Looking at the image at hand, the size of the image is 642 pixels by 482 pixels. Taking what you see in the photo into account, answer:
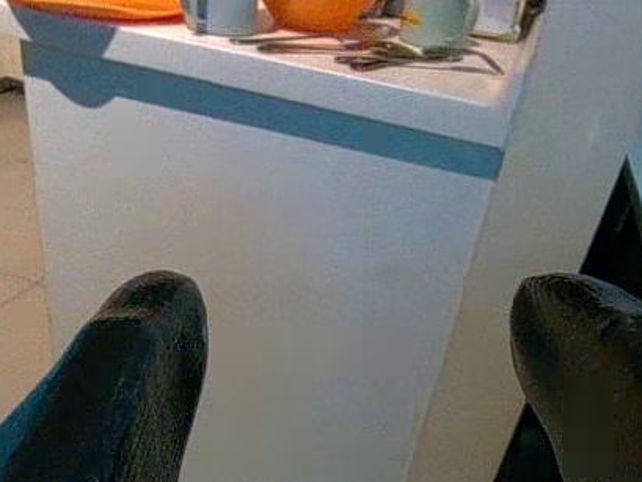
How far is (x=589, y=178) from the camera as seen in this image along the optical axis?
1.725 feet

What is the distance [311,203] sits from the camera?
63.4 centimetres

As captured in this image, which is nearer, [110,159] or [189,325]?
[189,325]

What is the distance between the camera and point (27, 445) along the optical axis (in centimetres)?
6.0

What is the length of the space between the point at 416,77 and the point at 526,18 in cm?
33.2

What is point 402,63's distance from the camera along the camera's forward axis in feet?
2.05

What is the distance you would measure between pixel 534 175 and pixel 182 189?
0.36 metres

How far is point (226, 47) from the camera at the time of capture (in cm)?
59.5

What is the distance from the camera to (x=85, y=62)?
653 millimetres

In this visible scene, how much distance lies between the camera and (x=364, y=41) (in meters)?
0.69

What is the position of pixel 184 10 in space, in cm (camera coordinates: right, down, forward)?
(-13.7, -23.0, 63.5)

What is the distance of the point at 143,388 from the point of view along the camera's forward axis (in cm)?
6.9

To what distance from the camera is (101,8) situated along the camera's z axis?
0.61 meters

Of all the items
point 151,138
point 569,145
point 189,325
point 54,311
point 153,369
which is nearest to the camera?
point 153,369

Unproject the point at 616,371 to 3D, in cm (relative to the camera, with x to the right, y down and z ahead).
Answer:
(3.4, 1.5, 7.4)

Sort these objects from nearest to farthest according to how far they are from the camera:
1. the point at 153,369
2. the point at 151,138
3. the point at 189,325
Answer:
the point at 153,369 → the point at 189,325 → the point at 151,138

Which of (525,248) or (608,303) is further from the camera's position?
(525,248)

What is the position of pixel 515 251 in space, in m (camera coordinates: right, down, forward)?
(0.174, 0.010, 0.578)

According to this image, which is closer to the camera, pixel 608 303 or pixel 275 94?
pixel 608 303

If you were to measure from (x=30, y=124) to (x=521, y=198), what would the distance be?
535mm

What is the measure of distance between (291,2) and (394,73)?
17.6 cm

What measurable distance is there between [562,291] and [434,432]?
655mm

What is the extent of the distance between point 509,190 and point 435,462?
34.4 centimetres
